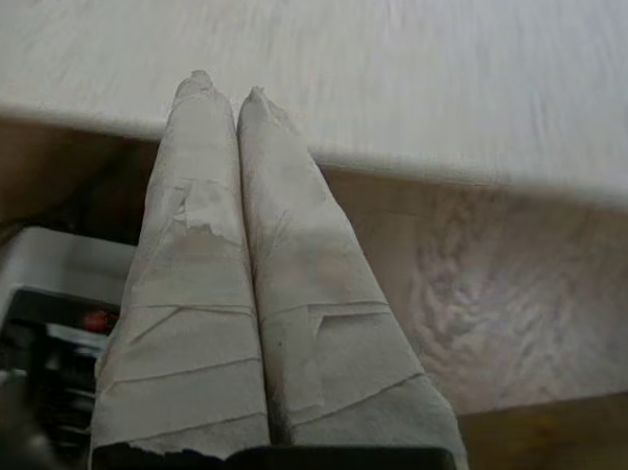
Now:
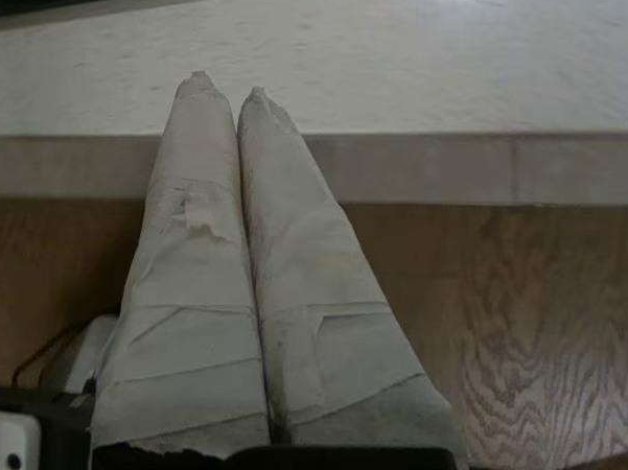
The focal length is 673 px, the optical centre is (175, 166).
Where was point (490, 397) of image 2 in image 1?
[429, 338]
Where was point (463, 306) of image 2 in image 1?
[418, 246]
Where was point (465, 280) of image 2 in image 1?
[425, 220]
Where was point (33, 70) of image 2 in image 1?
out of view
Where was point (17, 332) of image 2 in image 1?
out of view
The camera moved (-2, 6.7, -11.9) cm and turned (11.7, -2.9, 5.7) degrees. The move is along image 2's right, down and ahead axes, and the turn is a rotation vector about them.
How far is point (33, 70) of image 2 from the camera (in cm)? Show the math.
In image 1: out of view, so can't triangulate
Depth ≈ 45.0 cm
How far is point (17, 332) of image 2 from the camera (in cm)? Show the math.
In image 1: out of view, so can't triangulate
Depth ≈ 141.8 cm
